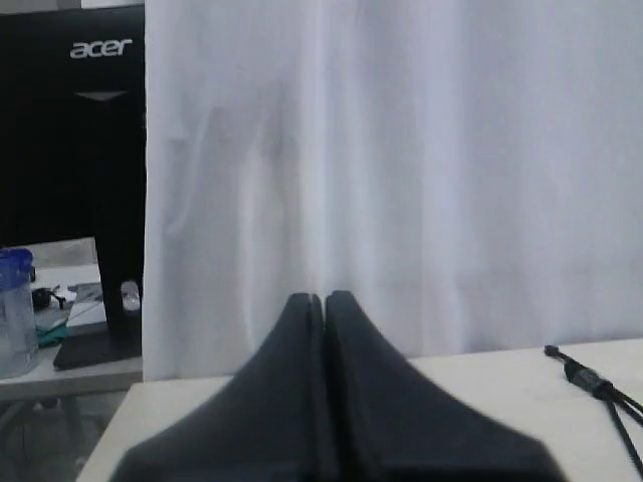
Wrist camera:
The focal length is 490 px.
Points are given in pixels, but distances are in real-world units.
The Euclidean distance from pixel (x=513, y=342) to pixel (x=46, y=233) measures 739 mm.
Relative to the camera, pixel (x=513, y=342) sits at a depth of 730 mm.
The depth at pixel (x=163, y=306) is 682 mm.
